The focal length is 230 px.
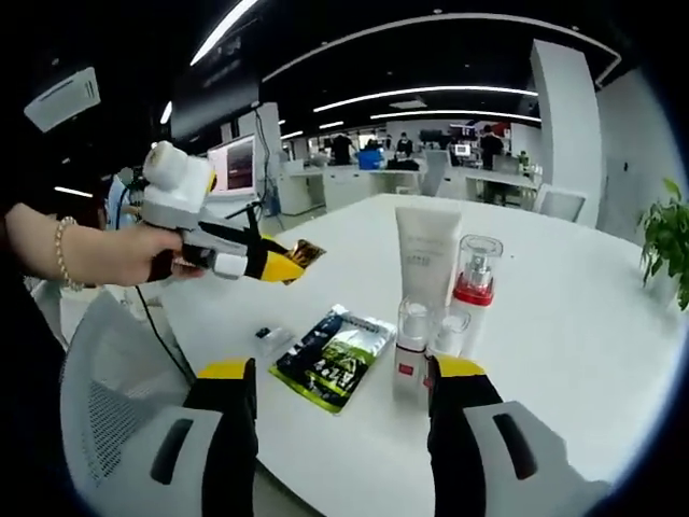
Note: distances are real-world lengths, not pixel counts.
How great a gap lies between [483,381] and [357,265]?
44.4 centimetres

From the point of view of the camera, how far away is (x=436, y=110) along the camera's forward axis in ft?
14.135

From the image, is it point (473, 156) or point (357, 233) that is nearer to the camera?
point (357, 233)

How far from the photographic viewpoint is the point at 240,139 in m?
0.701

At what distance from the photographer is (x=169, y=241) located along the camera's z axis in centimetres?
16.9

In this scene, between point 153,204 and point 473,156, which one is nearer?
point 153,204

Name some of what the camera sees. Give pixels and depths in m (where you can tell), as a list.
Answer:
- sachet [305, 254]: 0.271 m
- tall white tube [426, 259]: 0.199 m
- table [560, 323]
- red collar [473, 282]: 0.171 m

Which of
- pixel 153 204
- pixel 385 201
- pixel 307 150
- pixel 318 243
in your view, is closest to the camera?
pixel 153 204

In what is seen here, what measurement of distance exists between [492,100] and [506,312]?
5849mm

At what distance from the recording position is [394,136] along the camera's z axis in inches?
197.60

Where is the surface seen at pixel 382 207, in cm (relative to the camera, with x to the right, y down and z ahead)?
(18.1, -22.8, 97.2)

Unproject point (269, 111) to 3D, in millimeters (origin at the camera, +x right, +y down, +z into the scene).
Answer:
(-1468, -3031, 3801)

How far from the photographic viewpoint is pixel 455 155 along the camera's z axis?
423.6 cm

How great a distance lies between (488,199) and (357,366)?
3.204 meters

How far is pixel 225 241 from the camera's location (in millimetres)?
203

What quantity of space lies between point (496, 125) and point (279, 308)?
18.739 feet

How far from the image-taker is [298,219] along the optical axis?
3.698 meters

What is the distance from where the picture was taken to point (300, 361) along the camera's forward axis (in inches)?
11.02
